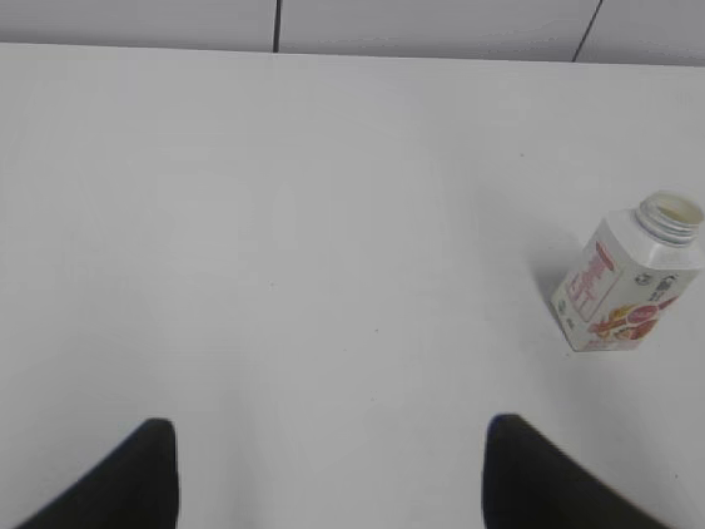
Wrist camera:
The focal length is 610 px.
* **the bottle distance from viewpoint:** 40.8 centimeters
